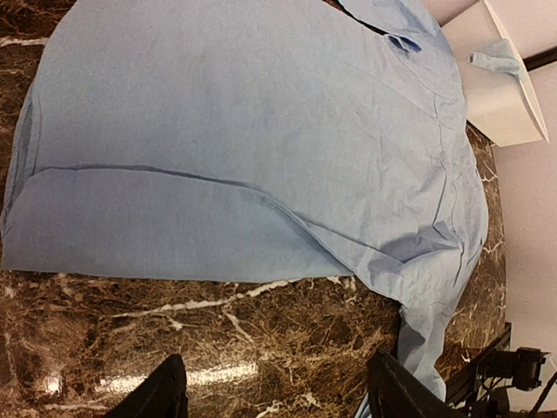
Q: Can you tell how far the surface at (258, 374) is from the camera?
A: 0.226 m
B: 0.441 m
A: A: 0.226 m
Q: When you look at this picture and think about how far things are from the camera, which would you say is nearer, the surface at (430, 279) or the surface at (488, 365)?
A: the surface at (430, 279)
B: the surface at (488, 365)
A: A: the surface at (430, 279)
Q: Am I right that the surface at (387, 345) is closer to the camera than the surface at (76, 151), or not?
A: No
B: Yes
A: A: No
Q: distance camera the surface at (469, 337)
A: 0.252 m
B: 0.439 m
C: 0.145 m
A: B: 0.439 m
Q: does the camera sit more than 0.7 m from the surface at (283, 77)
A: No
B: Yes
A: A: No
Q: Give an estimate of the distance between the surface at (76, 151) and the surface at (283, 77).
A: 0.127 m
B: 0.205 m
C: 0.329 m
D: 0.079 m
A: B: 0.205 m
